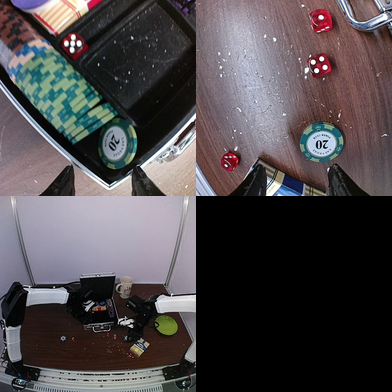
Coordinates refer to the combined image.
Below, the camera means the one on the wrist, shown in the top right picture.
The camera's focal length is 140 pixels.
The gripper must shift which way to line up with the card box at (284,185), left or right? Measured against the claw, the card box at (284,185) lies left.
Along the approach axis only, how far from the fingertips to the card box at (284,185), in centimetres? Projected onto the approach axis, the distance from the fingertips to the card box at (284,185) comes to 1.1 centimetres.
